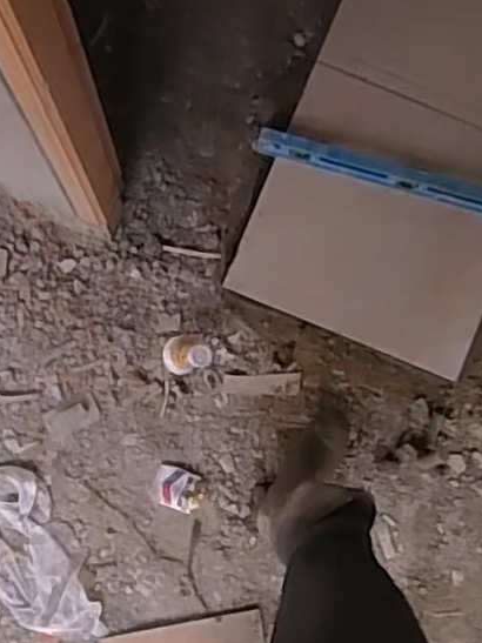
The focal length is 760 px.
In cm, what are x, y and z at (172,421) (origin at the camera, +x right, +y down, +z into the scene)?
(-14.4, 21.4, 155.9)

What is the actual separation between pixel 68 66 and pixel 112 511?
852 mm

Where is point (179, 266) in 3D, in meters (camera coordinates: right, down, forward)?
(-0.130, -0.107, 1.617)

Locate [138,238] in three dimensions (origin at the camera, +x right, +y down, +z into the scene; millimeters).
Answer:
(-216, -164, 1618)

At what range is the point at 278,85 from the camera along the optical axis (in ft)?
5.547

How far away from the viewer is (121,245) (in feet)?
5.289

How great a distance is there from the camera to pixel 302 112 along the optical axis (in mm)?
1655

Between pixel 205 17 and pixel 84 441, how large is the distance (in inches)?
36.95

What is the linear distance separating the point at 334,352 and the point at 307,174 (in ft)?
1.209

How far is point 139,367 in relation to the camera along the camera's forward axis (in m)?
1.576

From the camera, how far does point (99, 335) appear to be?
1583 mm

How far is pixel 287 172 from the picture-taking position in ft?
5.291

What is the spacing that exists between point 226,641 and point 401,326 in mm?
752

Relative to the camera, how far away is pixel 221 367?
5.219ft

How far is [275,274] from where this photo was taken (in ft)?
5.281

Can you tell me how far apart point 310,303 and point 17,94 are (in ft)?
2.501

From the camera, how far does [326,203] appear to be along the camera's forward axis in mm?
1626

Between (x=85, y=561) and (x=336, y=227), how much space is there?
864 millimetres
